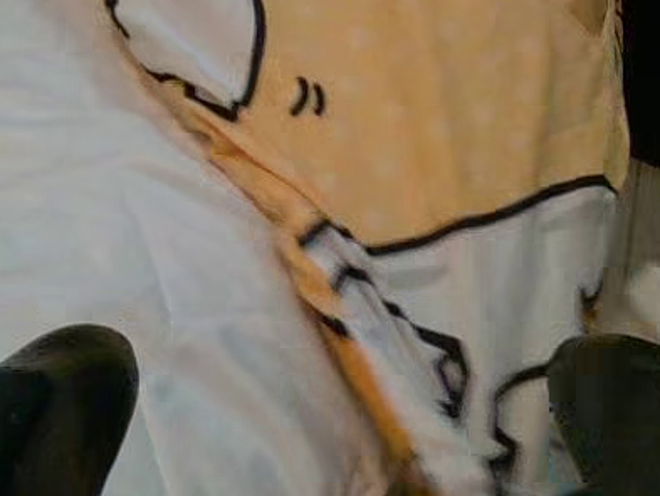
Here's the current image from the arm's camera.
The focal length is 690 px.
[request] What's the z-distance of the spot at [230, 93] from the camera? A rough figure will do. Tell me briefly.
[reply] That's 33cm.
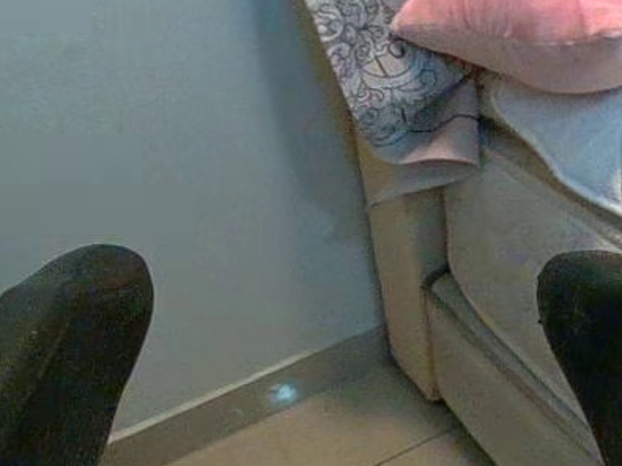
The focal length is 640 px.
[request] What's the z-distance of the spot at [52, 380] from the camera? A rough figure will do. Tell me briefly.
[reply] That's 7cm.
